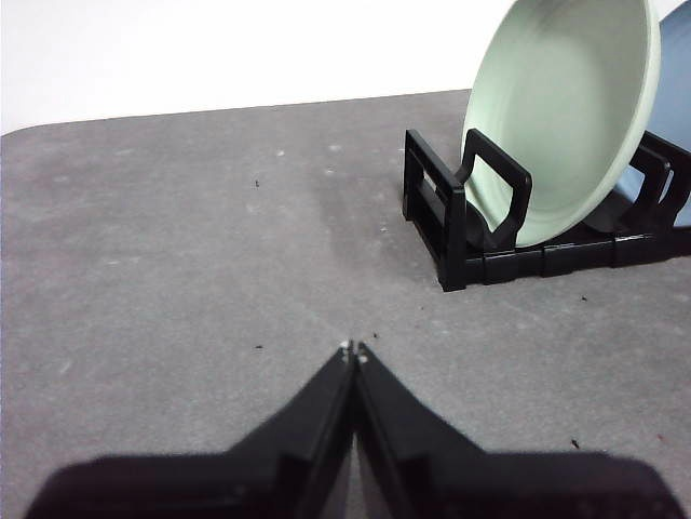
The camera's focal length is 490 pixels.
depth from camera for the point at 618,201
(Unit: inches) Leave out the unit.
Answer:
15.1
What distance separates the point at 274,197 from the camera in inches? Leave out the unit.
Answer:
18.6
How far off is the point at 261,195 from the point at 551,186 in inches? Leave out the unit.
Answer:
10.3
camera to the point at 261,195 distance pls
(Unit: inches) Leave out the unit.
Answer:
18.8
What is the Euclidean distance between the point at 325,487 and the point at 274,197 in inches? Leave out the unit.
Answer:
16.0
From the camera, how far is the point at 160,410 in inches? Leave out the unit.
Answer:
10.4
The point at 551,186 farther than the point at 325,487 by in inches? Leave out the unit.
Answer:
10.5
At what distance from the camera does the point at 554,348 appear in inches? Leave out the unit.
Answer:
11.5
